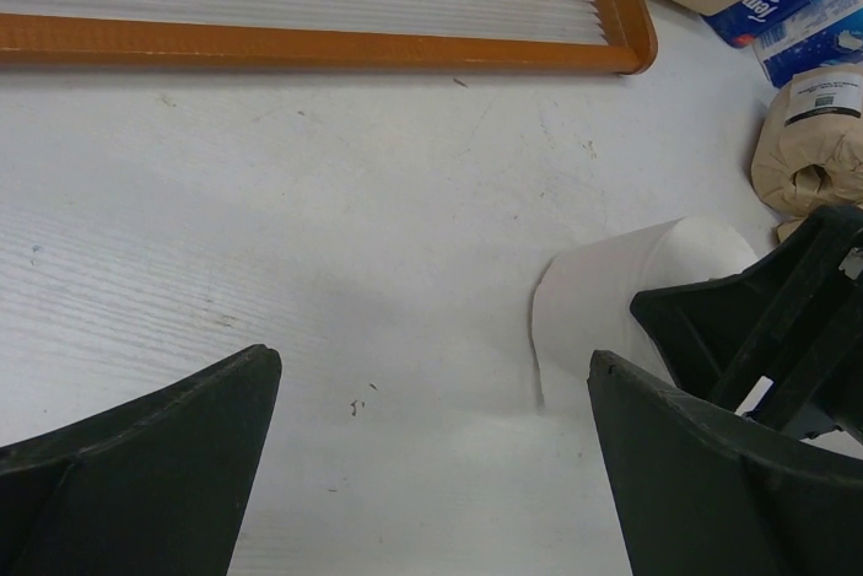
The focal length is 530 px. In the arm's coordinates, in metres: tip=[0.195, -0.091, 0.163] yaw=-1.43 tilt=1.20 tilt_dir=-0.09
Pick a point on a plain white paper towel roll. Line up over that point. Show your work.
Plain white paper towel roll: pixel (688, 251)
Spot straight below the gripper: (288, 392)
Gap right in the picture: about 0.190 m
Gap up in the picture: about 0.081 m
Picture right, in the arm's axes = (cos(yaw), sin(yaw)) = (cos(-1.43), sin(-1.43)) = (0.140, -0.990)
Picture up, in the arm's axes = (-sin(yaw), cos(yaw)) = (0.990, 0.140)
Move = gap right * picture right + gap up * picture up = 0.190 * (0.140, -0.990) + 0.081 * (0.990, 0.140) = (0.107, -0.177) m
Goal = tip + move = (0.195, -0.091) + (0.107, -0.177) = (0.302, -0.268) m
Distance to move = sqrt(0.107^2 + (-0.177)^2) = 0.207 m
Lined up before moving (within 0.02 m)? 0.207 >= 0.02, so no
